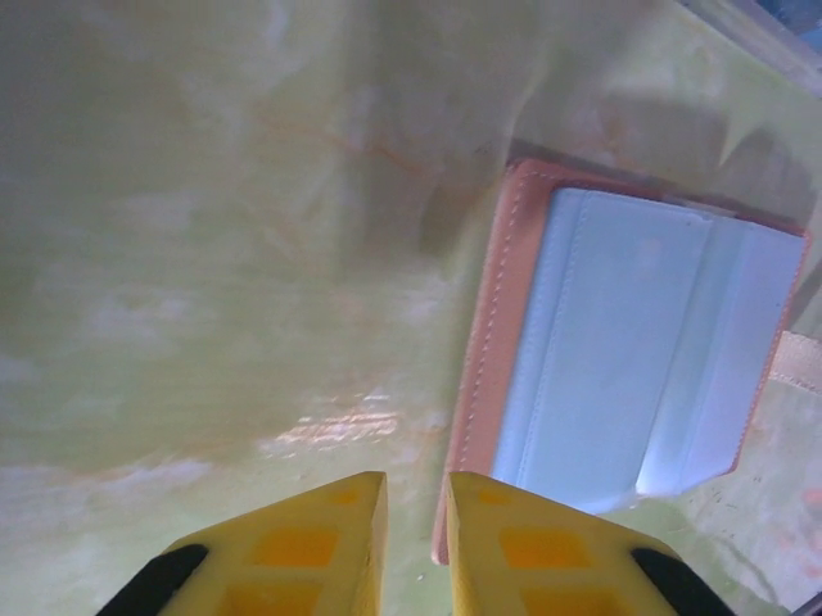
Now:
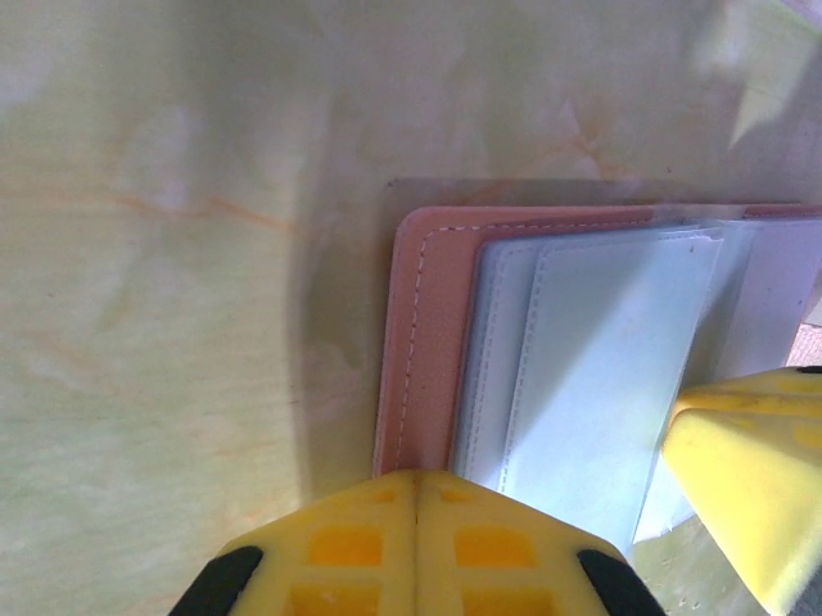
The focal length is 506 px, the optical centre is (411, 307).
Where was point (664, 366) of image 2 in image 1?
[666, 321]
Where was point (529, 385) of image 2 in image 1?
[564, 311]
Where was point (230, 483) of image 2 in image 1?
[358, 349]
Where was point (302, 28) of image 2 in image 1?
[437, 46]
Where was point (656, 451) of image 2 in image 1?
[660, 397]
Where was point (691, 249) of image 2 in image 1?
[688, 223]
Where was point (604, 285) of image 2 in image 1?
[619, 242]
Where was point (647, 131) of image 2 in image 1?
[652, 138]
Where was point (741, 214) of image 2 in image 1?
[727, 214]
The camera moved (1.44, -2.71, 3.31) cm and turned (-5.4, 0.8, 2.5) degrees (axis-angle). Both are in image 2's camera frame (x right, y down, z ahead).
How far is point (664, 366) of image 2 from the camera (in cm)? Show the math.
Same point in image 1: (666, 321)
Lens distortion: small
Without the rotation = (666, 321) rotated by (5.4, -0.8, -2.5) degrees = (657, 262)
Parallax in y = 262 − 366 = -104 px
Pixels from centre = 262 − 307 = -45 px
Depth = (focal length × move down − pixels from centre × move ahead) ÷ parallax = (506 × (-2.71) − (-45) × 3.31) ÷ (-104) = (-1371.26 − (-148.95)) ÷ (-104) = -1222.31 ÷ (-104) = 11.8 cm
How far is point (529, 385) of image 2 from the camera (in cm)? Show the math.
Same point in image 1: (564, 311)
Lens distortion: small
Without the rotation = (564, 311) rotated by (5.4, -0.8, -2.5) degrees = (556, 257)
Parallax in y = 257 − 385 = -128 px
Pixels from centre = 257 − 307 = -50 px
Depth = (focal length × move down − pixels from centre × move ahead) ÷ parallax = (506 × (-2.71) − (-50) × 3.31) ÷ (-128) = (-1371.26 − (-165.5)) ÷ (-128) = -1205.76 ÷ (-128) = 9.4 cm
